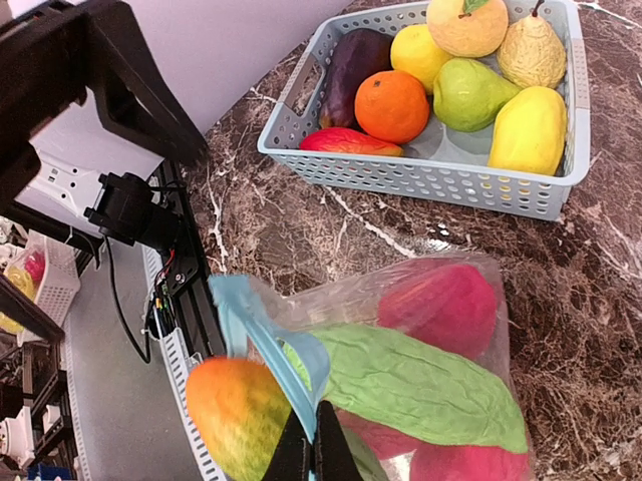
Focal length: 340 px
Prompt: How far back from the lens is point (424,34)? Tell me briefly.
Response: 11 inches from the camera.

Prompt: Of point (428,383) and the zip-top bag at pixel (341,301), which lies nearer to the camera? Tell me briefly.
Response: Point (428,383), it seems.

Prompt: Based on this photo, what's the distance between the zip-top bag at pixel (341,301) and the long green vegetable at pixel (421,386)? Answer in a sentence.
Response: It's about 7 inches.

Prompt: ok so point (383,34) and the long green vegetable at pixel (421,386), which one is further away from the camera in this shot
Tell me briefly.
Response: Farther: point (383,34)

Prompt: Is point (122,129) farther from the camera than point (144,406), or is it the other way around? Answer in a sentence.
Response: Point (144,406) is the farther one.

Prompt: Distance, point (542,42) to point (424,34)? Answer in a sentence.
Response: They're about 5 inches apart.

